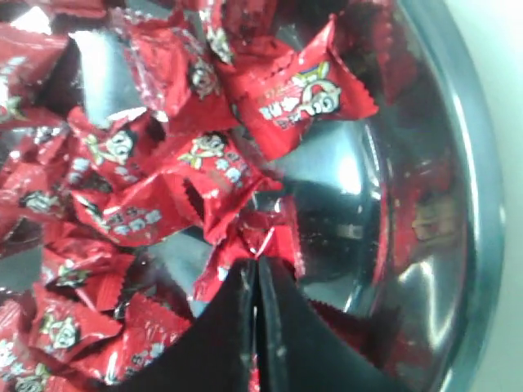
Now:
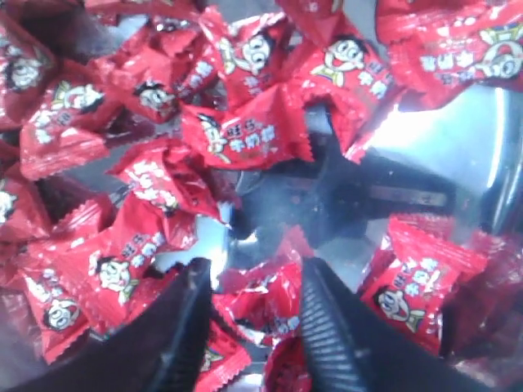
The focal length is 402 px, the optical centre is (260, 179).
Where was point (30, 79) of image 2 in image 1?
out of view
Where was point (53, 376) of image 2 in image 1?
on the gripper
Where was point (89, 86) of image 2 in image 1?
out of view
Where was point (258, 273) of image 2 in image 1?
hidden
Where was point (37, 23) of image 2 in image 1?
out of view
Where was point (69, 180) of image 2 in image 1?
out of view
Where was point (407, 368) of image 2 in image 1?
on the gripper
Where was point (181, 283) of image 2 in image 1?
on the gripper
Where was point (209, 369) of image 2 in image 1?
out of view
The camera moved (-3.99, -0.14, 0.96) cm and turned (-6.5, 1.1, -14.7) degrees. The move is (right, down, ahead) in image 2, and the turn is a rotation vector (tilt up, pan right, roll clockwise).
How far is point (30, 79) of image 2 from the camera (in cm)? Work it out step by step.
Match in image 1: out of view, so can't triangulate
Estimated depth ≈ 11.8 cm
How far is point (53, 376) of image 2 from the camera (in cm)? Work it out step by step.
Match in image 1: it moves with the camera, so can't triangulate
Estimated depth ≈ 6.1 cm
